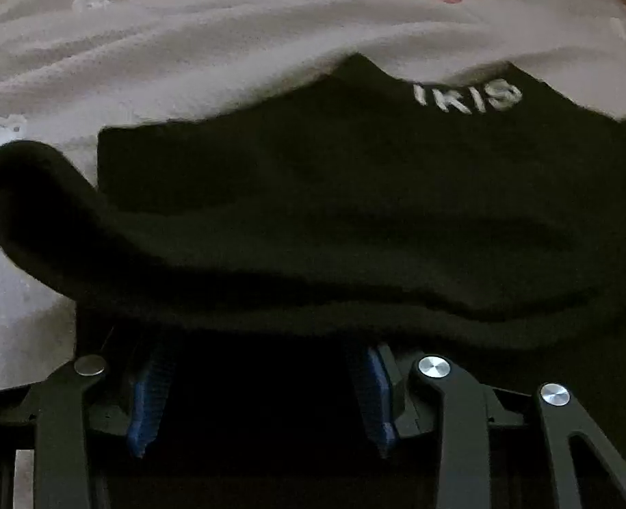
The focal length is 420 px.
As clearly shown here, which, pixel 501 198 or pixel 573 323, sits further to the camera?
pixel 501 198

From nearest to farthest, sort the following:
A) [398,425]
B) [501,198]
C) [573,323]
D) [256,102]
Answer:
[398,425]
[573,323]
[501,198]
[256,102]

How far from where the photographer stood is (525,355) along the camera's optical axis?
160 mm

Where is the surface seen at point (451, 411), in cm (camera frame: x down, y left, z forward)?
(3.0, -2.7, 7.4)

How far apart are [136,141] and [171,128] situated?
2.0 cm

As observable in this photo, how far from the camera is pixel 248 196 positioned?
0.591 feet

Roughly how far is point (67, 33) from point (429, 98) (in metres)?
0.263

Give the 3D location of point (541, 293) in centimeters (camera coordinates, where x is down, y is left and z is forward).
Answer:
(2.1, -10.5, 17.5)

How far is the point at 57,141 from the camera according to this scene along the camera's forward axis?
0.639 ft

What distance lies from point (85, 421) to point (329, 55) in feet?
0.816

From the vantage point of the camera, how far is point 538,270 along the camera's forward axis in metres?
0.182

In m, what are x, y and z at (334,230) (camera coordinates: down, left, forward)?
(-0.009, -0.009, 0.172)

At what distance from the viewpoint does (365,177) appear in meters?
0.197

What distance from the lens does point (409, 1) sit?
0.305 meters

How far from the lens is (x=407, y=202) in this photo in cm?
18.9

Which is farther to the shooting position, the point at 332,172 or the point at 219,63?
the point at 219,63

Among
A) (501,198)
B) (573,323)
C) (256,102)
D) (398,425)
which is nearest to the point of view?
(398,425)

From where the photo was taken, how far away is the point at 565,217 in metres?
0.202

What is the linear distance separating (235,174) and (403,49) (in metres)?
0.168

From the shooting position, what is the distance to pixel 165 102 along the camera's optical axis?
0.220m

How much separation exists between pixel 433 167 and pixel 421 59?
110 mm
